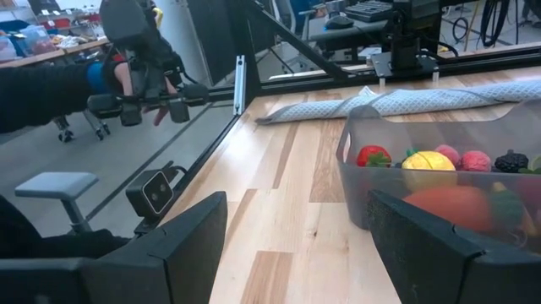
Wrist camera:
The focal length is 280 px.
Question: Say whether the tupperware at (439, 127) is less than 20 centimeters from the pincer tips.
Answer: No.

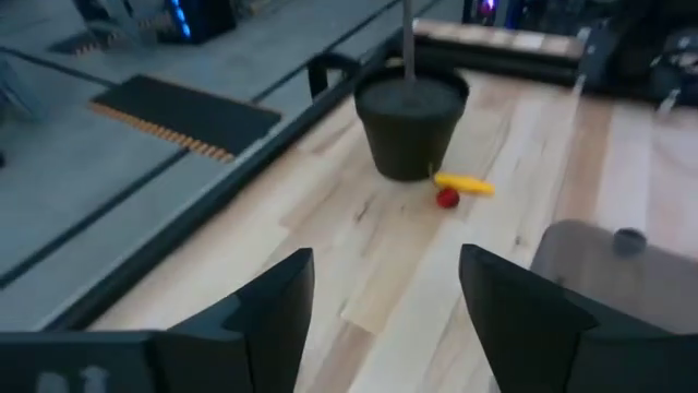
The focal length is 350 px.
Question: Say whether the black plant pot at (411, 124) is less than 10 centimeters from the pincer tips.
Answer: No.

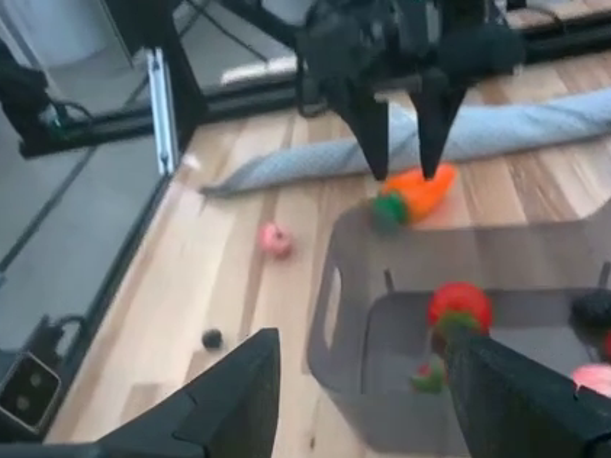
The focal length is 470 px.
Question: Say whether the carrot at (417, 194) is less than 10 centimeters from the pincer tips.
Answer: No.

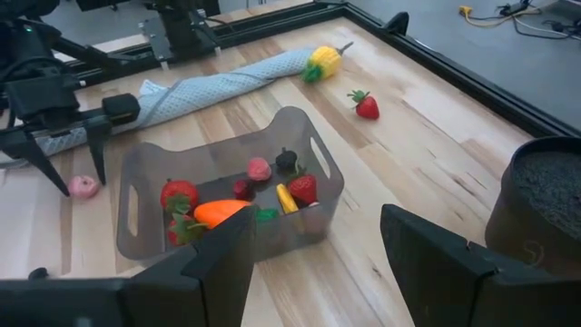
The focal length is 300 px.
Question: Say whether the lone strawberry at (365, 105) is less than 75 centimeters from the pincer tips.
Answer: Yes.

